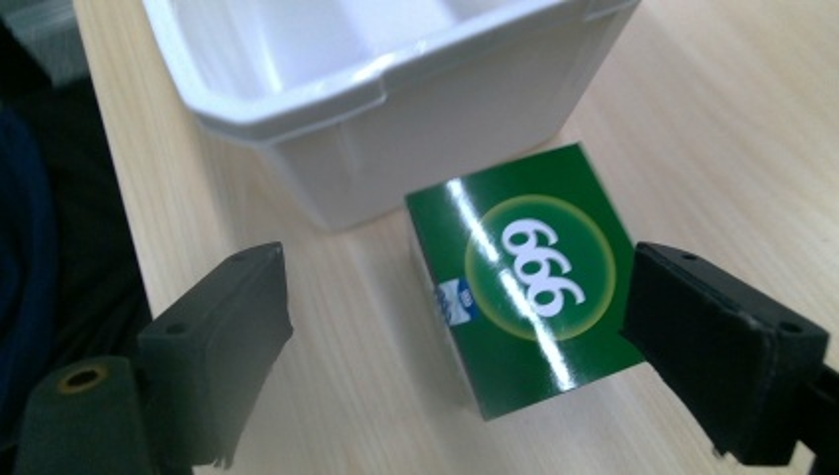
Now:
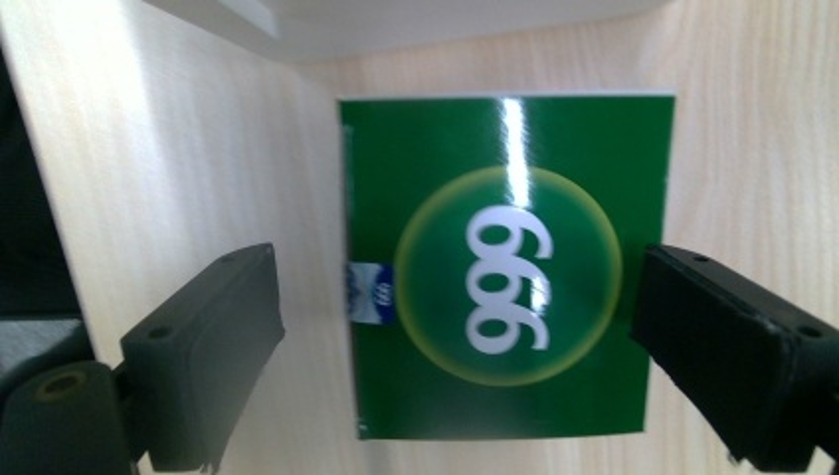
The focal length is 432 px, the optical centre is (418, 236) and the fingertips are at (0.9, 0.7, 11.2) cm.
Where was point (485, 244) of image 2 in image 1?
[516, 245]
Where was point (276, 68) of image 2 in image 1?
[335, 240]
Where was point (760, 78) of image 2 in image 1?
[639, 154]
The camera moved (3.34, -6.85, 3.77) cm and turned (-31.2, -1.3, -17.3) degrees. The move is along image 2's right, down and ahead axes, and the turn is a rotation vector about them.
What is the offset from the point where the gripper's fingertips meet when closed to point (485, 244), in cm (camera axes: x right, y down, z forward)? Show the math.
Match in image 1: (516, 245)
Lens distortion: small
Without the rotation = (516, 245) rotated by (31.2, 1.3, 17.3) degrees = (571, 28)
Shift in y = 28 - 244 = -216 px
Pixels from centre = 28 - 236 = -208 px
Depth = (focal length * move down - pixels from centre * move ahead) / shift = (432 * (-6.85) - (-208) * 3.77) / (-216) = (-2959.2 - (-784.16)) / (-216) = -2175.04 / (-216) = 10.1 cm
Right of the camera = (x - centre x) * depth / focal length = (485 - 418) * 10.1 / 432 = 1.6 cm
Down from the camera = (y - centre y) * depth / focal length = (244 - 236) * 10.1 / 432 = 0.2 cm
From the fingertips = (right, down, depth) - fingertips = (1.6, 0.2, 10.1) - (0.9, 0.7, 11.2) = (0.7, -0.5, -1.1) cm
Between the fingers? yes
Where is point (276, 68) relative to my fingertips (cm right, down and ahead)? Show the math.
Match in image 1: (335, 240)
Lens distortion: small
Without the rotation = (335, 240) rotated by (31.2, 1.3, 17.3) degrees = (375, -46)
Shift in y = -46 - 68 = -114 px
Pixels from centre = -46 - 236 = -282 px
Depth = (focal length * move down - pixels from centre * move ahead) / shift = (432 * (-6.85) - (-282) * 3.77) / (-114) = (-2959.2 - (-1063.14)) / (-114) = -1896.06 / (-114) = 16.6 cm
Right of the camera ≈ -5.6 cm
Down from the camera ≈ -6.6 cm
From the fingertips = (right, down, depth) - fingertips = (-5.6, -6.6, 16.6) - (0.9, 0.7, 11.2) = (-6.5, -7.3, 5.4) cm
Between the fingers? no
